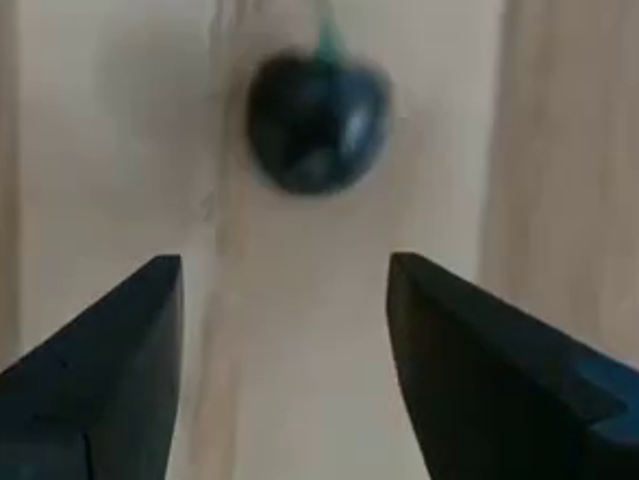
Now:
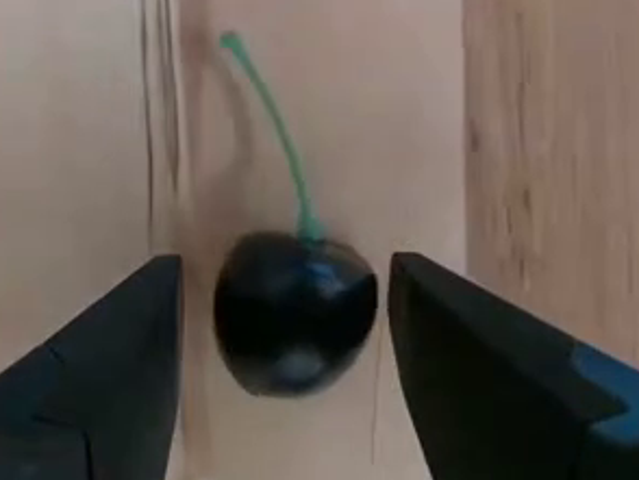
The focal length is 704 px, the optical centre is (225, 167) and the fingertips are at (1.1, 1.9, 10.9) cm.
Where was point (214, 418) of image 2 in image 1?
[243, 215]
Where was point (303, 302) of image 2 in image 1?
[329, 114]
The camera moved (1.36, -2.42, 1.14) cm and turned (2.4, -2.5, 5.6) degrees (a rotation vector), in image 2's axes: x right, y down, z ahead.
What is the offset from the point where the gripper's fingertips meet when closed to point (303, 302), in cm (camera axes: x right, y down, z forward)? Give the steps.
In image 1: (329, 114)
Lens distortion: small
With the camera's turn undone = (329, 114) rotated by (-2.4, 2.5, -5.6) degrees = (356, 132)
Shift in y = 132 - 302 = -170 px
Pixels from centre = 132 - 167 = -35 px
Depth = (focal length × move down - pixels from centre × move ahead) / shift = (704 × (-2.42) - (-35) × 1.14) / (-170) = (-1703.68 - (-39.9)) / (-170) = -1663.78 / (-170) = 9.8 cm
Right of the camera = (x - centre x) × depth / focal length = (303 - 225) × 9.8 / 704 = 1.1 cm
Down from the camera = (y - centre y) × depth / focal length = (302 - 167) × 9.8 / 704 = 1.9 cm
From the fingertips = (right, down, depth) - fingertips = (1.1, 1.9, 9.8) - (1.1, 1.9, 10.9) = (0.0, 0.0, -1.1) cm
Between the fingers? yes
